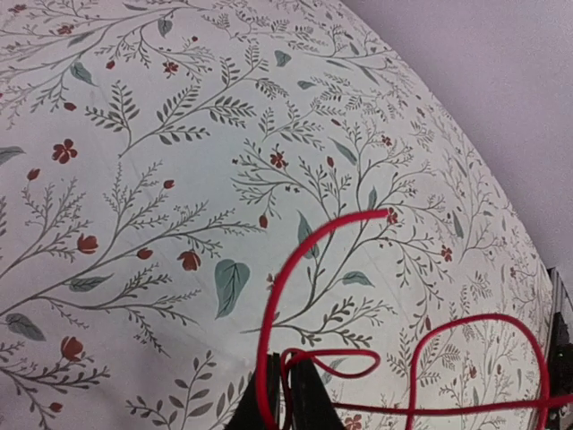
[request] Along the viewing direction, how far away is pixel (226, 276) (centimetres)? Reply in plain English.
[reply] The depth of pixel (226, 276) is 16.1 cm.
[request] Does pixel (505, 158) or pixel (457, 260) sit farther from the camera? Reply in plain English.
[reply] Looking at pixel (505, 158) and pixel (457, 260), the one further back is pixel (505, 158).
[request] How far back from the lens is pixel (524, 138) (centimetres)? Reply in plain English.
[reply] Relative to the camera, pixel (524, 138) sits at a depth of 39.9 cm.
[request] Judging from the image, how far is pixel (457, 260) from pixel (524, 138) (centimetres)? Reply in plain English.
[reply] The vector from pixel (457, 260) to pixel (524, 138) has a length of 32.4 cm.
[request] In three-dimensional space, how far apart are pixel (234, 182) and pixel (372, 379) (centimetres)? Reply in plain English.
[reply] The distance separating pixel (234, 182) and pixel (372, 379) is roughly 15.5 cm.
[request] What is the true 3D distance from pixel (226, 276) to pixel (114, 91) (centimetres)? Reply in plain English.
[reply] The distance of pixel (226, 276) from pixel (114, 91) is about 14.6 cm.
